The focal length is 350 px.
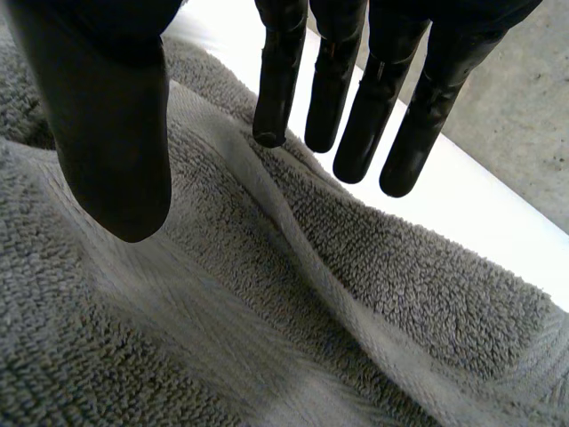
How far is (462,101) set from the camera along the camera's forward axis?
619mm

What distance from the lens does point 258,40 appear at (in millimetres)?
561

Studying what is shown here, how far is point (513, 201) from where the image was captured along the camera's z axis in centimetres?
53.3

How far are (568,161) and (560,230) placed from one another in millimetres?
107

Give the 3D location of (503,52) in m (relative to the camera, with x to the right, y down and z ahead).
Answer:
(0.365, -0.259, 0.569)

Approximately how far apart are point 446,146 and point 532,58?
182 millimetres

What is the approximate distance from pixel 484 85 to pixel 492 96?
2.3 cm

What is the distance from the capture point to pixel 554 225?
1.791 ft

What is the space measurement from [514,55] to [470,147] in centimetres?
15.5

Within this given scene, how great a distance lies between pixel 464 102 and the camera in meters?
0.617

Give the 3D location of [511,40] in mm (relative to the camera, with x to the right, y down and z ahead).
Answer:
(372, -275, 560)

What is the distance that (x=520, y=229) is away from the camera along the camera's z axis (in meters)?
0.483

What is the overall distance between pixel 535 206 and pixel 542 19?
289mm

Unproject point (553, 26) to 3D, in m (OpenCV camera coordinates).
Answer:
(0.409, -0.277, 0.523)

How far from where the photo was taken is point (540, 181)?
55.9 cm

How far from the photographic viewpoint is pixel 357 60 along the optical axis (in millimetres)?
740

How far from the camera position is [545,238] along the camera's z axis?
49.2 cm
